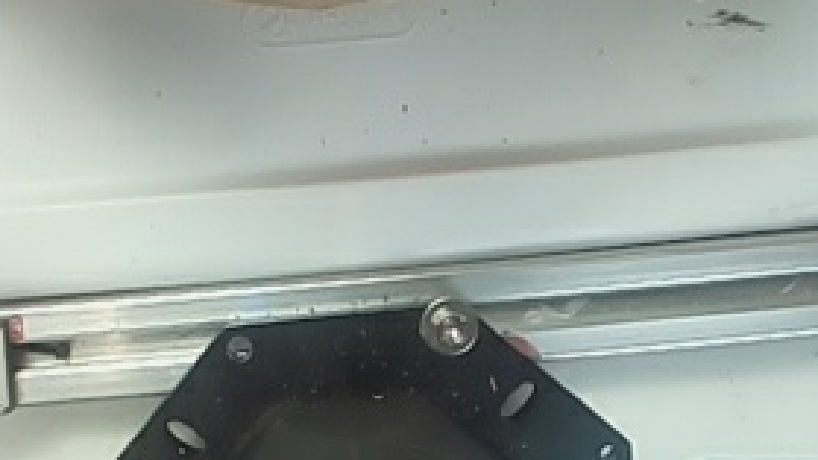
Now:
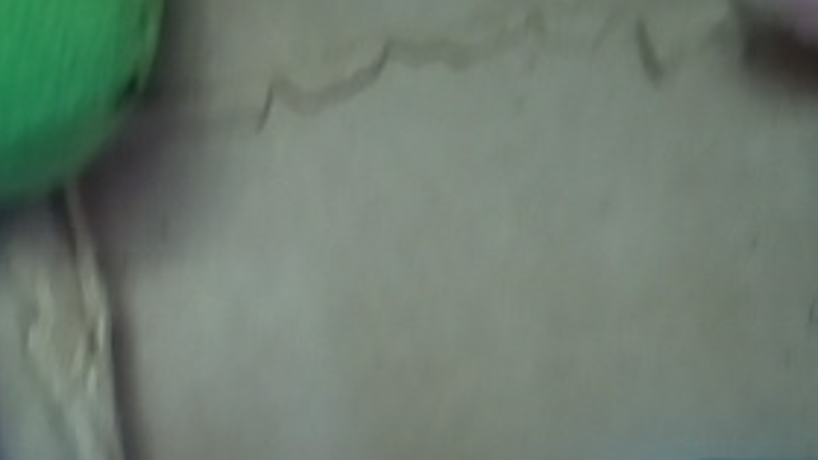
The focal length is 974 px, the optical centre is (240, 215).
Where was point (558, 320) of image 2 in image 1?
out of view
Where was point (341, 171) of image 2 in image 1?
out of view
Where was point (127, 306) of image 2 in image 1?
out of view
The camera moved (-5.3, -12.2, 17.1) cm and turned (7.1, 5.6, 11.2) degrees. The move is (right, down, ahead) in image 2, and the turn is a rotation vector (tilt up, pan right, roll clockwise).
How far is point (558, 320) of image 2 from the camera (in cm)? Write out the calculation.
Match in image 1: out of view, so can't triangulate
Depth by eye ~ 12.4 cm
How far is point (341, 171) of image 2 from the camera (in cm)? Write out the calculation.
Match in image 1: out of view, so can't triangulate
Depth by eye ~ 12.4 cm
